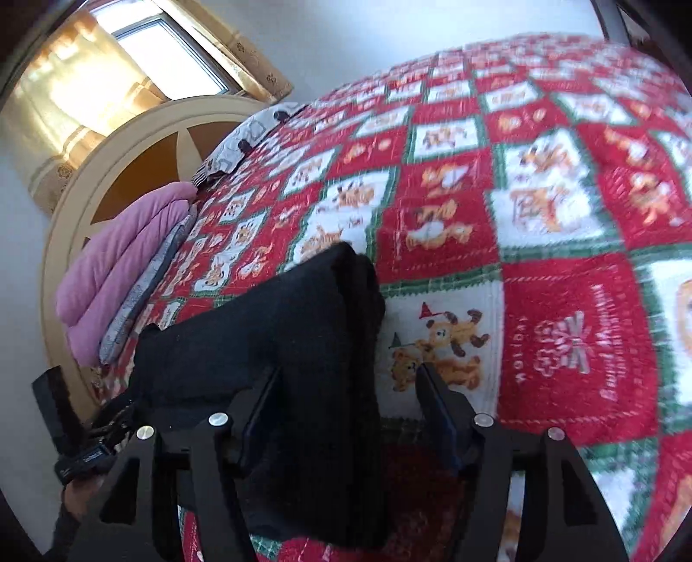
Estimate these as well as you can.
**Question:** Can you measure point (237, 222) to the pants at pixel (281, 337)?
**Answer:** Approximately 35 cm.

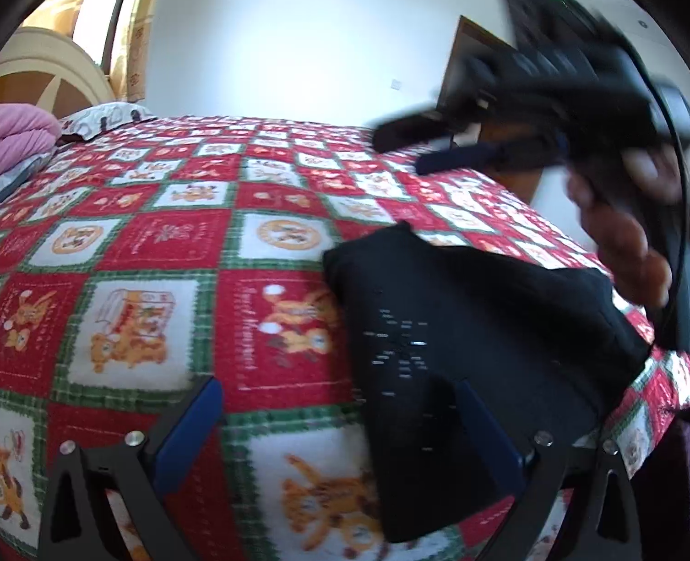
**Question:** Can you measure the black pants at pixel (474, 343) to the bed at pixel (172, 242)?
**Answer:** Approximately 21 cm.

